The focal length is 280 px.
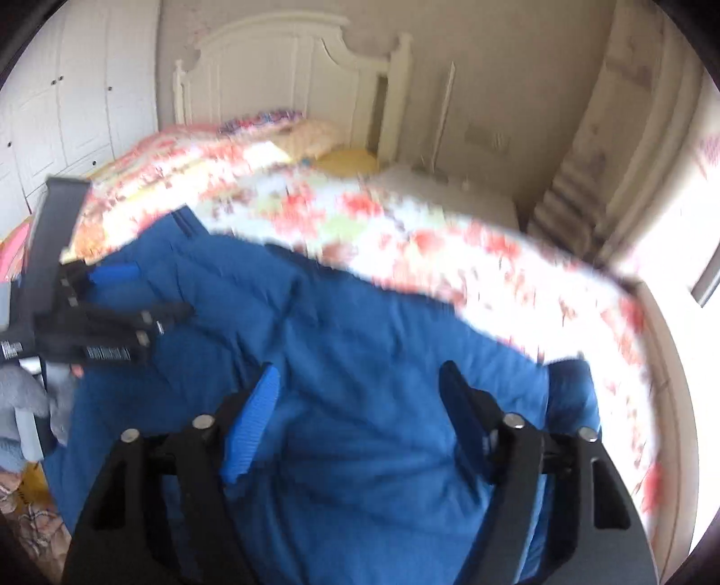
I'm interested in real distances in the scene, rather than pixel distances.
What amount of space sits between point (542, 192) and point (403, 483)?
117.2cm

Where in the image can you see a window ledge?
(675, 405)

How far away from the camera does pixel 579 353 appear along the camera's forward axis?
0.825 feet

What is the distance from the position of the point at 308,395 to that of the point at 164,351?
117 mm

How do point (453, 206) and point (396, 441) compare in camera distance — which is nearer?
point (396, 441)

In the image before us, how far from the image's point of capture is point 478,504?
0.412 ft

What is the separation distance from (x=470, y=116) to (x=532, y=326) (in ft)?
3.107

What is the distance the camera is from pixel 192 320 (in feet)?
0.604

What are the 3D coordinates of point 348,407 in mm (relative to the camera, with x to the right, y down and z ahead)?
(-7, 70, 163)

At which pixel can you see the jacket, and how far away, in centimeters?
(383, 315), 20.3 centimeters

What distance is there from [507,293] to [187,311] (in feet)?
1.127

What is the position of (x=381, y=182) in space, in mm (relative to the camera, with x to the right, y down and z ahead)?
(72, -375, 857)

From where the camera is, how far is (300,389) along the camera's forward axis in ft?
0.554

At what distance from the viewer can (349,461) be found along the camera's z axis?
0.466ft

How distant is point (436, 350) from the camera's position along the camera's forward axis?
191mm

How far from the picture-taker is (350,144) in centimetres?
107.8

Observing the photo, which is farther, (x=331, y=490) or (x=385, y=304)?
(x=385, y=304)

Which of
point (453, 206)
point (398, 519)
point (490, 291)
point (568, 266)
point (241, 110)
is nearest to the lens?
point (398, 519)

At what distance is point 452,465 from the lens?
14.5 centimetres
